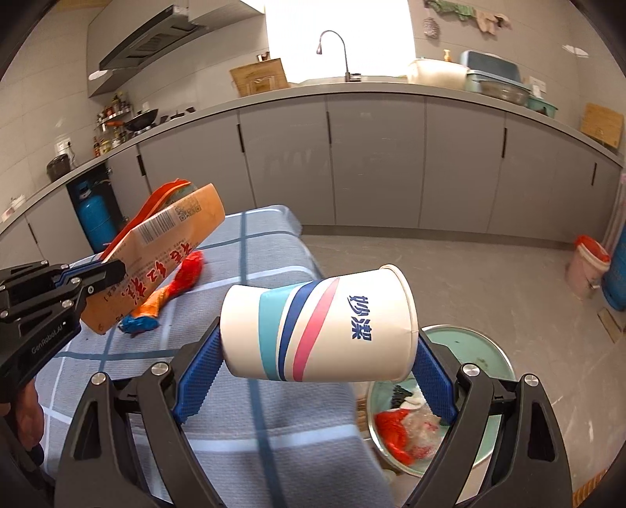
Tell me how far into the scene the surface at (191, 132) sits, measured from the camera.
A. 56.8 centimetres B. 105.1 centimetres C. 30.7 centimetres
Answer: B.
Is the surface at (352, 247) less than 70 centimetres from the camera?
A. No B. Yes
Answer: A.
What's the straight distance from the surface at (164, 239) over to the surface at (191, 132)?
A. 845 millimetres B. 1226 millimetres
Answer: B.
